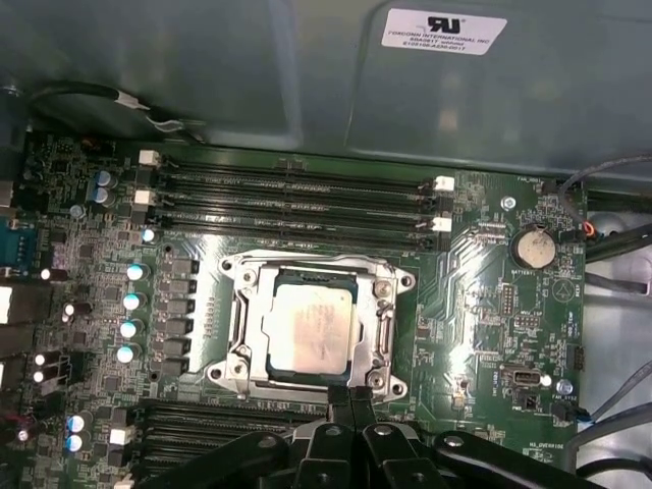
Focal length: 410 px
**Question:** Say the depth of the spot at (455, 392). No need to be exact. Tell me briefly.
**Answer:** 21 cm, roughly.

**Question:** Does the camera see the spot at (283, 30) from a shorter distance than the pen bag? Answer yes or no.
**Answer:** I can't spot any pen bag.

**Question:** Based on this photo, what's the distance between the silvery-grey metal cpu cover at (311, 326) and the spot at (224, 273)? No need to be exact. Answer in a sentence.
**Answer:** My estimate is 5 cm.

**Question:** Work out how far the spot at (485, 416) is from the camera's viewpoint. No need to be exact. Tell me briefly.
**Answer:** 21 cm, roughly.

